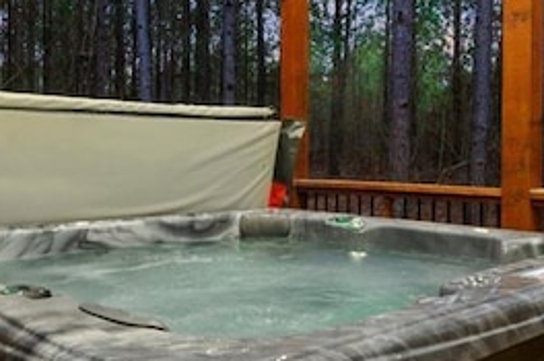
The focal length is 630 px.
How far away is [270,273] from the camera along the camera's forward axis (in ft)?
7.64

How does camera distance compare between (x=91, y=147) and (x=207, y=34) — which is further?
(x=207, y=34)

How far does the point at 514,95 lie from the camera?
9.42 feet

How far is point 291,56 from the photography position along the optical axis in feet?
12.7

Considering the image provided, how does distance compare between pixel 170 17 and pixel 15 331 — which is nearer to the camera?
pixel 15 331

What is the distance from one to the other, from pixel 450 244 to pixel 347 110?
14089mm

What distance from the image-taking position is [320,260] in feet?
8.14

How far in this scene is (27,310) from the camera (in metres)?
0.91

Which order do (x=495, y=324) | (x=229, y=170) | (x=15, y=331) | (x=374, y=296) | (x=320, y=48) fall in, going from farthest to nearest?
(x=320, y=48), (x=229, y=170), (x=374, y=296), (x=495, y=324), (x=15, y=331)

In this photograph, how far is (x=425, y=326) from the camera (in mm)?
923

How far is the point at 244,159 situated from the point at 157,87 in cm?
1293

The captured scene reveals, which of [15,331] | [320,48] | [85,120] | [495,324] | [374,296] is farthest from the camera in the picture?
[320,48]

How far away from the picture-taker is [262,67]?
14.1 meters

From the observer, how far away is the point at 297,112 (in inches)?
153

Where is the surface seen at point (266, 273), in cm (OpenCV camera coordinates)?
(-2, 34, 233)

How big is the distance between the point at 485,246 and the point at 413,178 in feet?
34.5

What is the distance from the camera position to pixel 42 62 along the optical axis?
14.6 metres

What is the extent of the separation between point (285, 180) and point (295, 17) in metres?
1.07

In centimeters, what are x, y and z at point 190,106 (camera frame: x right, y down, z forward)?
(-38, -34, 283)

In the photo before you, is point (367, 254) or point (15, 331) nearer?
point (15, 331)

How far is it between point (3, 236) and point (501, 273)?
156 cm

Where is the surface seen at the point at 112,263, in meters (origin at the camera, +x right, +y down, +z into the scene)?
(-0.59, 0.30, 2.28)

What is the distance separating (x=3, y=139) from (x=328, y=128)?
13981mm
